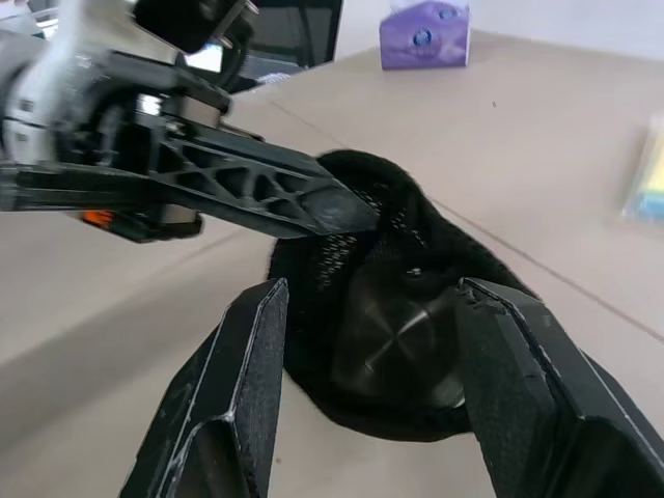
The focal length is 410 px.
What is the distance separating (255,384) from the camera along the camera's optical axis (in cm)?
6.8

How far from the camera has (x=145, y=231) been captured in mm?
141

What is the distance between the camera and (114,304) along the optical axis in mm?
293

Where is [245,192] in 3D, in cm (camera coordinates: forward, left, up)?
(12.5, 2.5, 1.7)

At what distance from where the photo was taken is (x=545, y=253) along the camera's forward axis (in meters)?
0.266

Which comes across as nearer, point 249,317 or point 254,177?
point 249,317

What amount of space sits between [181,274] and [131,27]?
197 millimetres

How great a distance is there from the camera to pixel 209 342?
0.070 metres

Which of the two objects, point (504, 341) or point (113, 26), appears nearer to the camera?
point (504, 341)

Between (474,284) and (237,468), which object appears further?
(474,284)

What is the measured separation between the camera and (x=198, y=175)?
127mm

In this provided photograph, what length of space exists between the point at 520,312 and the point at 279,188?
0.252ft

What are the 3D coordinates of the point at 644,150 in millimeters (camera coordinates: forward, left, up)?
(333, -263, 81)

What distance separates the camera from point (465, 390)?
9.0 centimetres

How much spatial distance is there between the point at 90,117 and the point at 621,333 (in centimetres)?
26.5

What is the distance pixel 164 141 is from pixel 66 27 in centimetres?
5.3

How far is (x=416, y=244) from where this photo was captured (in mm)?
136
